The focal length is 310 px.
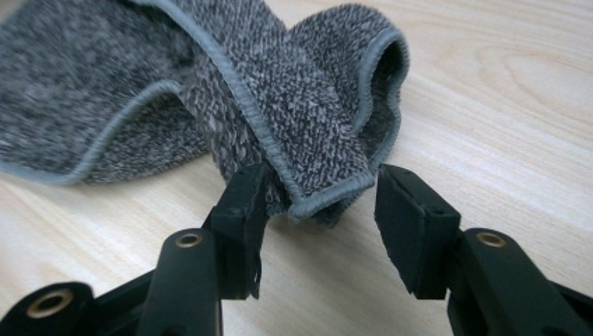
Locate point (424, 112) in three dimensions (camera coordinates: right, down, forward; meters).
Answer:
(0.060, -0.026, 0.141)

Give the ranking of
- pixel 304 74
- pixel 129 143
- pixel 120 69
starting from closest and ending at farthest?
pixel 304 74 → pixel 129 143 → pixel 120 69

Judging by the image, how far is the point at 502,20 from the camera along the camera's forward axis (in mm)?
159

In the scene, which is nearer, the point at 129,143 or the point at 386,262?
the point at 386,262

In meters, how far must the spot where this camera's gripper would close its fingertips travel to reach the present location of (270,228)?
0.030

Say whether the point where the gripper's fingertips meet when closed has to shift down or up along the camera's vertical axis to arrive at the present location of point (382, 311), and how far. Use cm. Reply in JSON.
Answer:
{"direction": "down", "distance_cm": 4.5}

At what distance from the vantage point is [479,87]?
0.143 metres

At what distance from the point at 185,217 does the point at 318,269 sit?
60 millimetres

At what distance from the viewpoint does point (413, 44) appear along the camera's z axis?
158mm

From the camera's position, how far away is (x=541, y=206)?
0.119 m

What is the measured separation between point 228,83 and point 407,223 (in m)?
0.072

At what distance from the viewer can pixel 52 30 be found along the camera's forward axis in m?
0.178

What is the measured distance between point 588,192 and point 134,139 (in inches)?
7.53

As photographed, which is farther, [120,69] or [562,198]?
[120,69]

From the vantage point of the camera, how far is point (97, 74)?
162 millimetres

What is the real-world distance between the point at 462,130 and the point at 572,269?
0.065 m

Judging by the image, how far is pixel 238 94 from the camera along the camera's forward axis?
0.335ft

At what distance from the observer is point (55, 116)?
0.512ft

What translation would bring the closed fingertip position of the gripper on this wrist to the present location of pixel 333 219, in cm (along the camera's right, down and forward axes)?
(0.6, 1.4, 0.8)

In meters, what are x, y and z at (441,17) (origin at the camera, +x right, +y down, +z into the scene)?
(0.079, -0.082, 0.164)

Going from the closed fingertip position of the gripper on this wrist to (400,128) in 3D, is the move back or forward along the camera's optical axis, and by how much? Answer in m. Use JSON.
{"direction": "forward", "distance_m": 0.027}

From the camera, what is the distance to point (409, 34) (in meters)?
0.161

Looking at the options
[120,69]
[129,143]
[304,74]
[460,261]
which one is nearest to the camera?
[460,261]

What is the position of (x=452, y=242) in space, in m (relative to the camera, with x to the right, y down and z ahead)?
(0.035, 0.017, 0.067)

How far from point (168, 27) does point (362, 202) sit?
140 millimetres

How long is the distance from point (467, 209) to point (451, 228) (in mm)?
65

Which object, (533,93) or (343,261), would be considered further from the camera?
(533,93)
